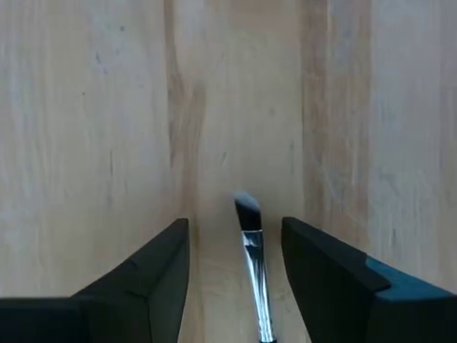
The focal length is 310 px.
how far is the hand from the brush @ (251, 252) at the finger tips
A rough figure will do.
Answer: roughly 1cm
